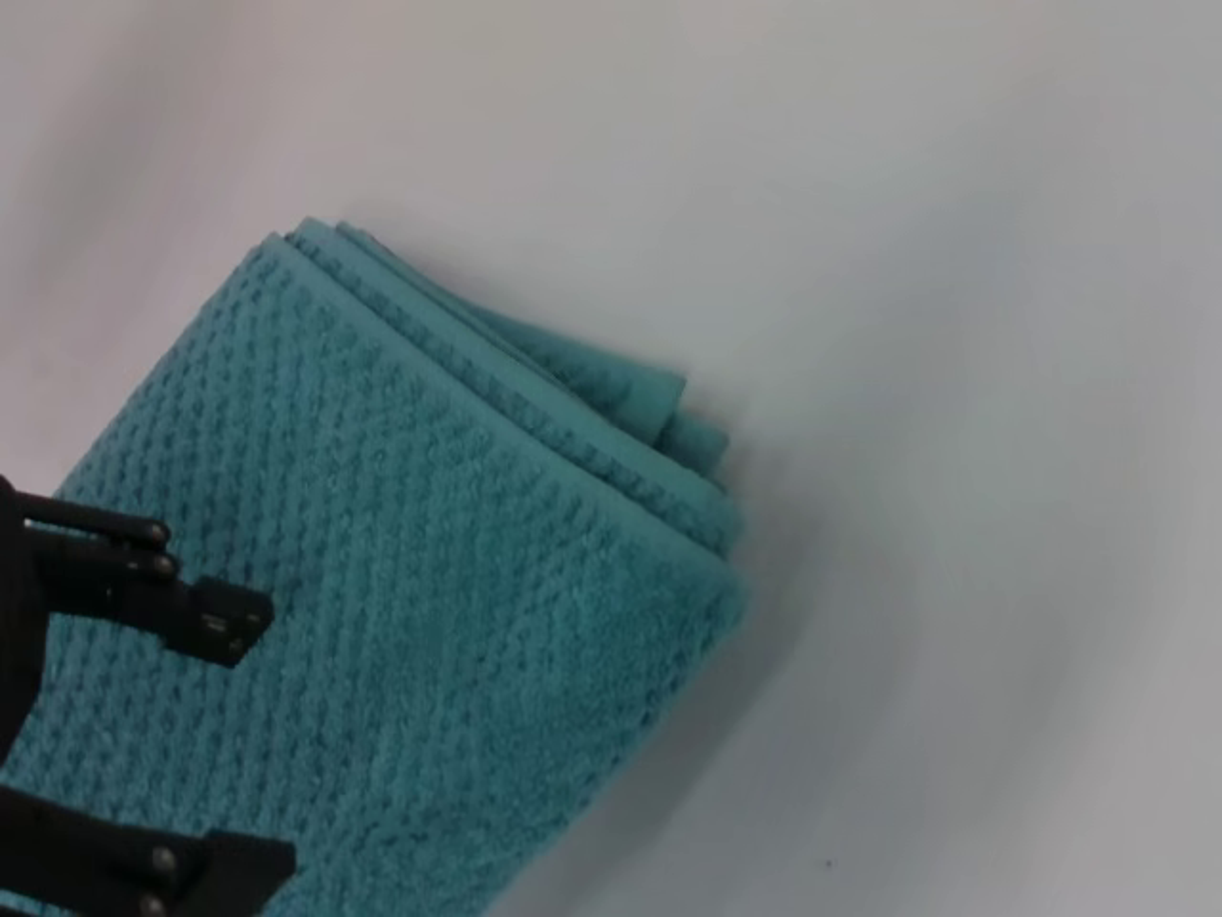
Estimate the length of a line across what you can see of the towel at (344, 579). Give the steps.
Physical size ≈ 15.5 cm
Edge pixels: (91, 449), (646, 735)
Size in pixels = sqrt((646 - 91)^2 + (735 - 449)^2) = 624 px
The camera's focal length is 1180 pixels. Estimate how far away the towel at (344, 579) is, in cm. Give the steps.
Distance = focal length * physical size / size in pixels = 1180 * 15.5 / 624 = 29.3 cm
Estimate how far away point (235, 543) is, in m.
0.292
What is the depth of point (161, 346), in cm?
33.4
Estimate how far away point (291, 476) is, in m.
0.294
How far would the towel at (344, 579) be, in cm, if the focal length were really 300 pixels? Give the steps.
Distance = focal length * physical size / size in pixels = 300 * 15.5 / 624 = 7.5 cm
